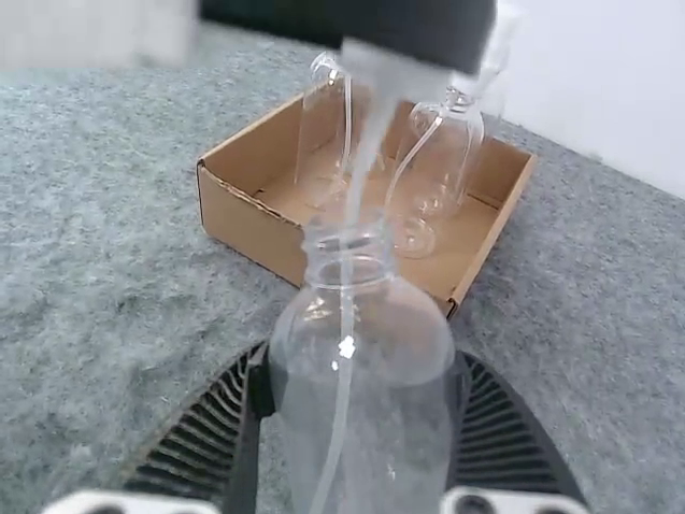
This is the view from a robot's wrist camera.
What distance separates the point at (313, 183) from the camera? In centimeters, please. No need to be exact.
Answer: About 36 centimetres
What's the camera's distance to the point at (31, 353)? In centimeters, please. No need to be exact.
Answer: About 24 centimetres
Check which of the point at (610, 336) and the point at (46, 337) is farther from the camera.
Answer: The point at (610, 336)
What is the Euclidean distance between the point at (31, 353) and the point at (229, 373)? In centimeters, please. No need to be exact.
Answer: About 17 centimetres
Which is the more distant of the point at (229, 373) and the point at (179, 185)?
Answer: The point at (179, 185)
